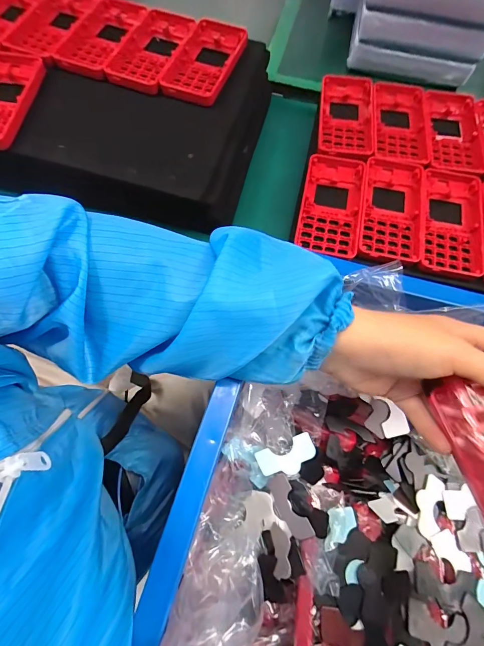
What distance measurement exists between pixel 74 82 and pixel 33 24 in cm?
9.2

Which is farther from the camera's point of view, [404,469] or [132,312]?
[404,469]

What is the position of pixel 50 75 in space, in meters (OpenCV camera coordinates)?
(-0.213, -0.276, 0.354)

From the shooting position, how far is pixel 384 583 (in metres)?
0.269

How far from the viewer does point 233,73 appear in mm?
359

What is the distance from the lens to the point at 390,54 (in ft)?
1.383

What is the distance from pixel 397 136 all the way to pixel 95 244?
367 millimetres

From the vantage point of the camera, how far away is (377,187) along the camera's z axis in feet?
1.156

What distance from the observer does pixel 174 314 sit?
20.7 centimetres

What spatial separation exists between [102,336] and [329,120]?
0.361 meters

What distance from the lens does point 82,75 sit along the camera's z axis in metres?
0.352

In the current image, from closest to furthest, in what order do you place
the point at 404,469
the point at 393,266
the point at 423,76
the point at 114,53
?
1. the point at 393,266
2. the point at 404,469
3. the point at 114,53
4. the point at 423,76

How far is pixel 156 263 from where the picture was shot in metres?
0.207

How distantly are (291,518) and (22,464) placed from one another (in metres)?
0.237

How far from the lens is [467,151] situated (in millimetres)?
366

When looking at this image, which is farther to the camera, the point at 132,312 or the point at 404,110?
the point at 404,110

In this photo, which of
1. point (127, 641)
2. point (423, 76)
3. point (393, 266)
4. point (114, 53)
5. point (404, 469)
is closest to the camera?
point (127, 641)

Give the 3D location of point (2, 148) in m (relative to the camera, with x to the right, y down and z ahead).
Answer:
(-0.237, -0.173, 0.314)

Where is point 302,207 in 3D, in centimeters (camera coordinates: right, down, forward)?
(6.4, -12.1, 33.3)

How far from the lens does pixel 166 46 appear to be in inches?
14.73

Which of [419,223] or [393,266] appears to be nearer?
[393,266]

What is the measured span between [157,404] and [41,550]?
357 millimetres

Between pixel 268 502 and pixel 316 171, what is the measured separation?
35.2 cm
